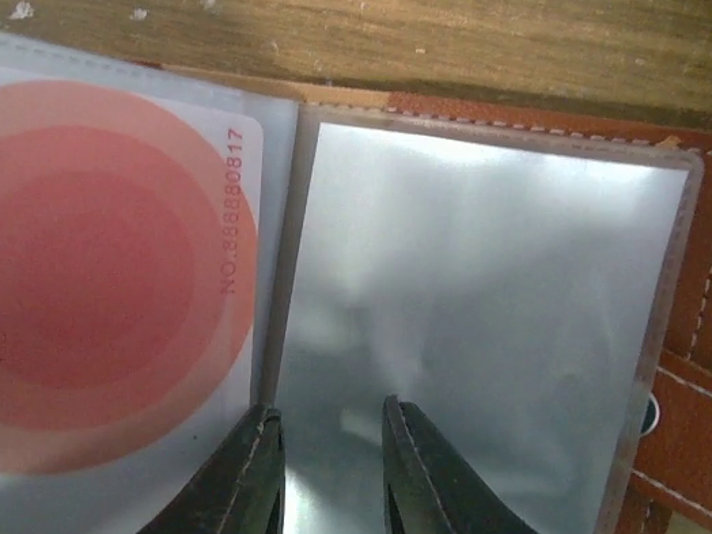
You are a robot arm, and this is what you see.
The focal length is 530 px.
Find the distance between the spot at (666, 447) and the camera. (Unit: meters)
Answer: 0.089
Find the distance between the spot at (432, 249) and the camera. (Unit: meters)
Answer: 0.090
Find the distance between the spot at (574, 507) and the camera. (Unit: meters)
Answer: 0.089
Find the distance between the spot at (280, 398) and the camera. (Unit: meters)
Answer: 0.097
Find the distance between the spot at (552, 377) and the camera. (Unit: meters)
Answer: 0.087
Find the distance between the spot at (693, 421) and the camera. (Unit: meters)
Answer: 0.087
